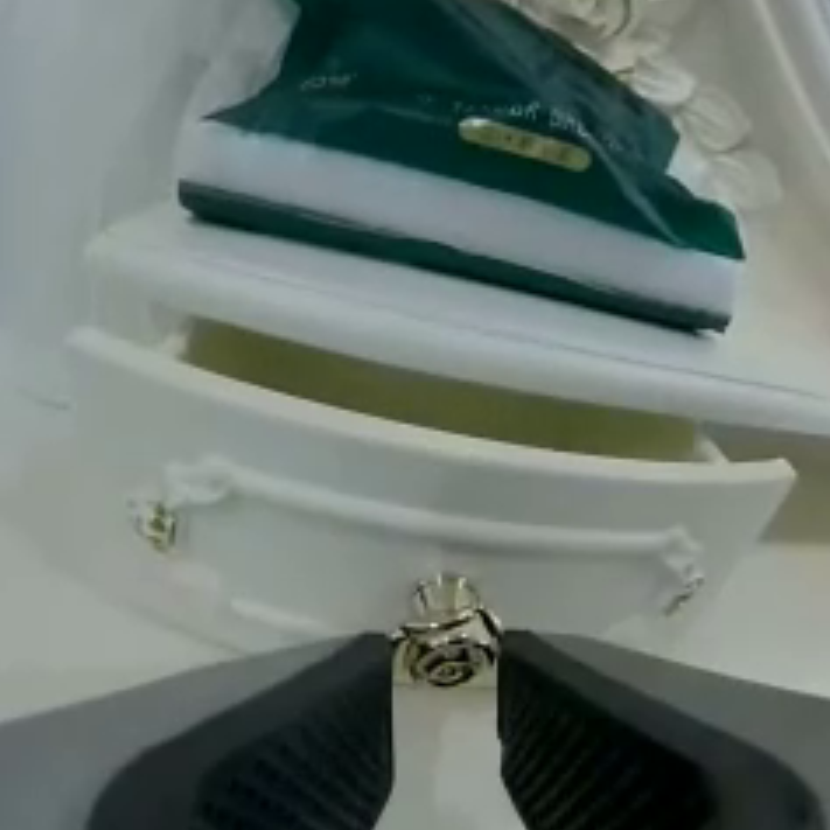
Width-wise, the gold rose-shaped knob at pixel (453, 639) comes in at 2.1 centimeters.
